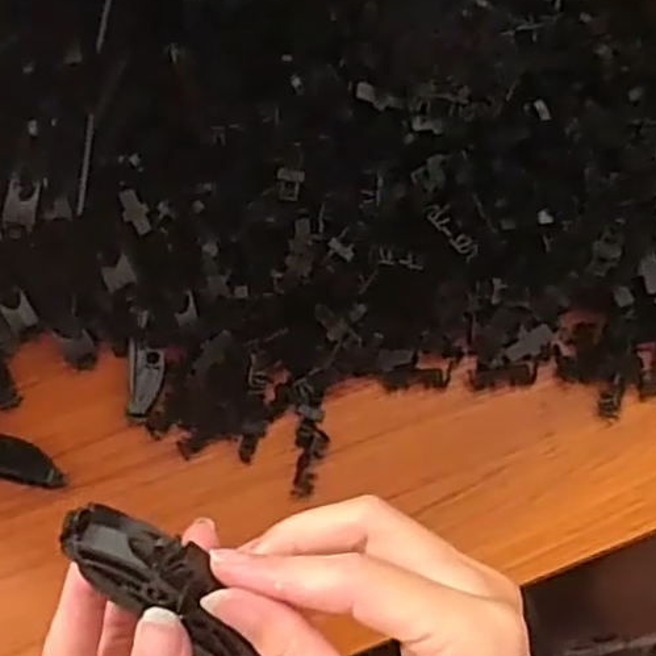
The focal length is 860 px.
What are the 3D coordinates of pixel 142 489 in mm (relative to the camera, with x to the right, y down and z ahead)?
(-93, 81, 427)

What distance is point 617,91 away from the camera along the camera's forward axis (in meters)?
0.46

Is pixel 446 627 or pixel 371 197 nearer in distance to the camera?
pixel 446 627

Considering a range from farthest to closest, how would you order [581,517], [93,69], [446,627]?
1. [93,69]
2. [581,517]
3. [446,627]

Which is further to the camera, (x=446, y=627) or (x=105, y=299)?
(x=105, y=299)

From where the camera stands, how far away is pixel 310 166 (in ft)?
1.42

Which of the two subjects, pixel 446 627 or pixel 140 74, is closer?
pixel 446 627

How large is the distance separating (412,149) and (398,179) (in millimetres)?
17

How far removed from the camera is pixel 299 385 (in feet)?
1.45

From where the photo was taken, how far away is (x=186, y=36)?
496 millimetres

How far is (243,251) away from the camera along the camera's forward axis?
1.438 ft

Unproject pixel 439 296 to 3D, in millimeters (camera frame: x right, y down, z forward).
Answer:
(59, -17, 456)

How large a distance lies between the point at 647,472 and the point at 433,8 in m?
0.27

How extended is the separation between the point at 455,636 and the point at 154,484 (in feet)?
0.78

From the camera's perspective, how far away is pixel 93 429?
44.0 cm

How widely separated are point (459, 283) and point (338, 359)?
0.08 m

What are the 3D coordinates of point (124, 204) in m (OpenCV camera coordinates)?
(-0.110, -0.067, 0.455)

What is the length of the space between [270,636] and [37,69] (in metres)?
0.35

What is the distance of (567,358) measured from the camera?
1.482 ft

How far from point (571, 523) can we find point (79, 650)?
254mm

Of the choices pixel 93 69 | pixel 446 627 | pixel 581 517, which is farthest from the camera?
pixel 93 69

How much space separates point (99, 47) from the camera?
484 millimetres

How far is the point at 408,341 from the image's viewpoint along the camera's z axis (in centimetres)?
45.5
